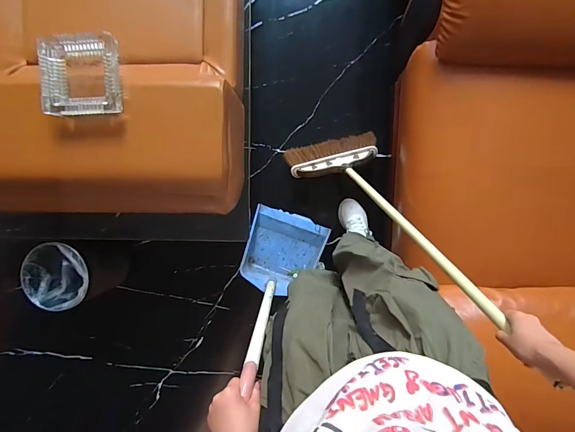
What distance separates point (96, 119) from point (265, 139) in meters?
0.587

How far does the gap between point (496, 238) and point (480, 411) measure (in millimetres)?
689

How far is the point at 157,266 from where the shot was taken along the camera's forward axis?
133.1 centimetres

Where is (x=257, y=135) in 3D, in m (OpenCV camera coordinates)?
(-0.112, -0.302, 1.275)

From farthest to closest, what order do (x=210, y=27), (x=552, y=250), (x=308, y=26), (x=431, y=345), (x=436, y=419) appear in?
(x=308, y=26) > (x=210, y=27) > (x=552, y=250) > (x=431, y=345) > (x=436, y=419)

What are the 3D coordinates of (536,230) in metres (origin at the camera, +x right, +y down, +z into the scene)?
(0.654, 0.038, 0.903)

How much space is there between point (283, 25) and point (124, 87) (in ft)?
2.190

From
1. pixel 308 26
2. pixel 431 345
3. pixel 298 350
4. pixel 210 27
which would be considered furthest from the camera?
pixel 308 26

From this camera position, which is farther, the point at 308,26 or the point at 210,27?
the point at 308,26

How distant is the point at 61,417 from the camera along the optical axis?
4.546 ft

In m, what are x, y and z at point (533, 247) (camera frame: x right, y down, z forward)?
(0.642, 0.081, 0.899)

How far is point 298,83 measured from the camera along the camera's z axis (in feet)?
4.130

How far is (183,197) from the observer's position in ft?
3.429

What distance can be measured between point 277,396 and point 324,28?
3.935ft

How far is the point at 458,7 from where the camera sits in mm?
731

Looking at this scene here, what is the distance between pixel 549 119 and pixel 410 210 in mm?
405

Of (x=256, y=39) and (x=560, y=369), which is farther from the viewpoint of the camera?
(x=256, y=39)

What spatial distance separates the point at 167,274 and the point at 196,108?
0.728 meters

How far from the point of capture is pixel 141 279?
1328mm

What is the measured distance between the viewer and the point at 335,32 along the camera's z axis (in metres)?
1.217

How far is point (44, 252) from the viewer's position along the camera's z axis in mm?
1065

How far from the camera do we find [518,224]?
3.000 ft

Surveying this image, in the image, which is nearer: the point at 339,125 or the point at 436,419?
the point at 436,419
